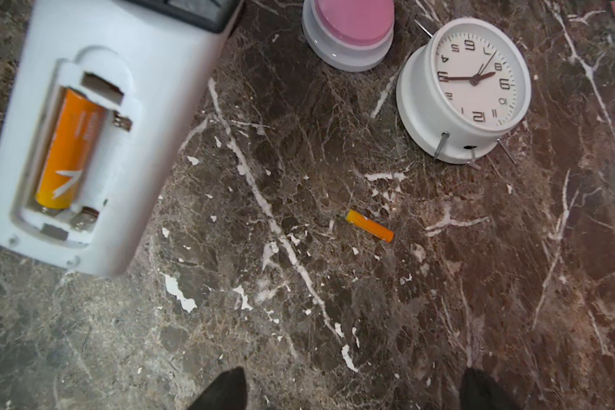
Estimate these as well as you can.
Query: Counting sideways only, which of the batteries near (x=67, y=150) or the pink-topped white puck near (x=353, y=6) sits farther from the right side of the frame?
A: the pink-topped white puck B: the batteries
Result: B: the batteries
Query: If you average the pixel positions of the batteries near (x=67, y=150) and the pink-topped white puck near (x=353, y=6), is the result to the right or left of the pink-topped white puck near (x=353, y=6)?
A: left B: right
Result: A: left
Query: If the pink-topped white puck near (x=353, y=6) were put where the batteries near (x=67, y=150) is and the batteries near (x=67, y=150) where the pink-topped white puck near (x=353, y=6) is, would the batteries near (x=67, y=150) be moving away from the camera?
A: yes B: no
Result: A: yes
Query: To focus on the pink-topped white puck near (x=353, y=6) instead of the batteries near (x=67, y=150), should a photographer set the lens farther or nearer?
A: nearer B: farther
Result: B: farther
